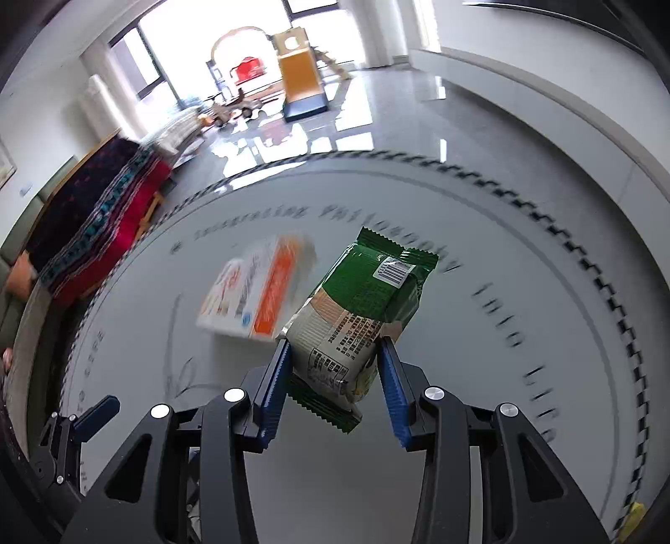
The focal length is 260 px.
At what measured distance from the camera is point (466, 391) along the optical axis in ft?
0.462

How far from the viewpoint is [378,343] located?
0.371 feet

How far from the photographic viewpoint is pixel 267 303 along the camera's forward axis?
0.158 m

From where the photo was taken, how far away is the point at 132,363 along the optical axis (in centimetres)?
22.2

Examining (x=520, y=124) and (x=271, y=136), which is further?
(x=271, y=136)

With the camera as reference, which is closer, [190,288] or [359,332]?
[359,332]

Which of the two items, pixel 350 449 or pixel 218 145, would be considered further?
pixel 218 145

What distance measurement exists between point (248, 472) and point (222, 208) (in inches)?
12.79

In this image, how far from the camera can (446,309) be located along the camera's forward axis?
6.94 inches

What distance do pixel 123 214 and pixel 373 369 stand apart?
5.074 feet

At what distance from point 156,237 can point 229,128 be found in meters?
2.392

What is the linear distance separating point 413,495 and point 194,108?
2.783m

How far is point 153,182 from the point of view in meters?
1.300

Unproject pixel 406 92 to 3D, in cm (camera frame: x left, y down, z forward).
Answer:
(-57.9, -152.7, 159.5)

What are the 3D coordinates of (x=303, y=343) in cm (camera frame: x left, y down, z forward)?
(1.4, 2.8, 11.5)

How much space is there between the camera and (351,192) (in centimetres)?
27.5

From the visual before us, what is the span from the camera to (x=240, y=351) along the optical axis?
0.200m
